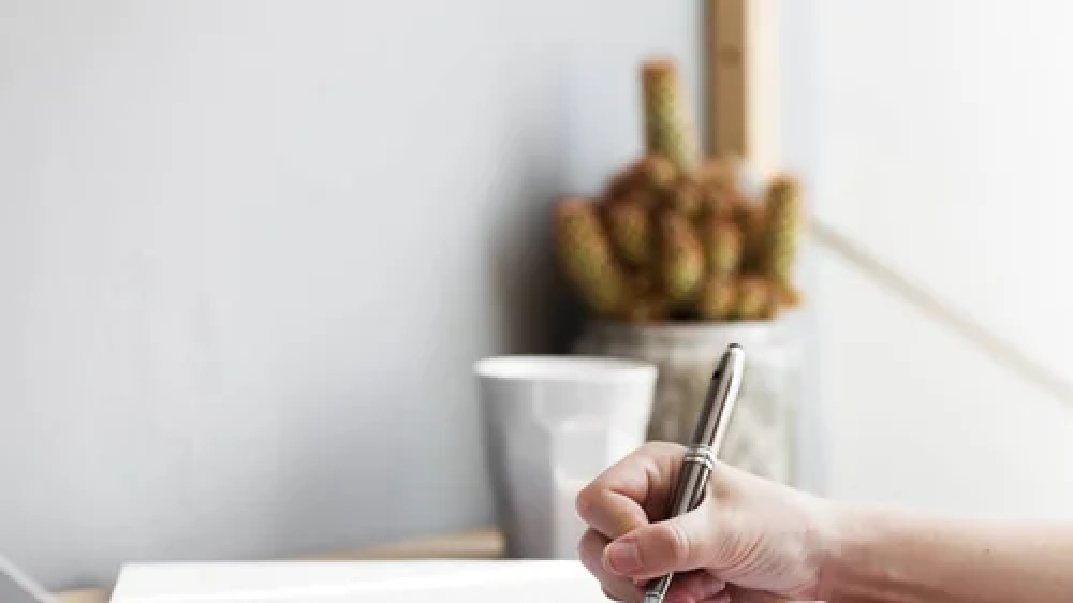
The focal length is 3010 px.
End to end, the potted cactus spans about 0.24 metres.
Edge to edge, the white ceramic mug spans 0.08 metres.
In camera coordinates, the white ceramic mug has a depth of 1.57 metres.
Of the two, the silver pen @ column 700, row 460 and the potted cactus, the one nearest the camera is the silver pen.
